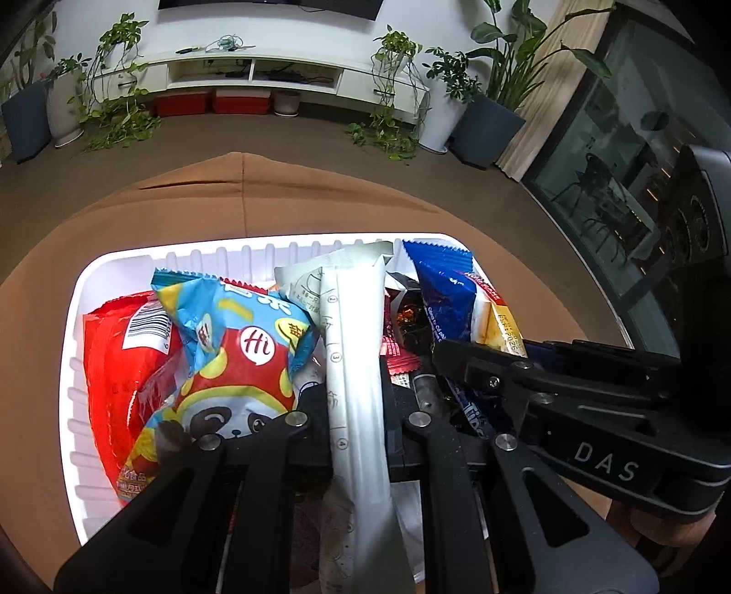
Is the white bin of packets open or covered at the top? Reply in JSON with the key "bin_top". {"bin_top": "open"}
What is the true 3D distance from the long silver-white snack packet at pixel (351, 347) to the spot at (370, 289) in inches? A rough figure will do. 1 in.
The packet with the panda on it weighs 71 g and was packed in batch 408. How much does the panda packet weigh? The panda packet weighs 71 g.
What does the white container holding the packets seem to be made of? It seems to be made of plastic.
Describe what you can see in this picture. A black gripper is over a white bin of colourful snack packets on a brown surface, with a long pale packet between its jaws and a white cabinet and potted plants in the background.
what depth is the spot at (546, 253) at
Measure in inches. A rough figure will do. 65 in.
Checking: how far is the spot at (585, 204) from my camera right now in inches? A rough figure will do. 81 in.
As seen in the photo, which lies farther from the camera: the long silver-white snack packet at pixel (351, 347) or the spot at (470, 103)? The spot at (470, 103).
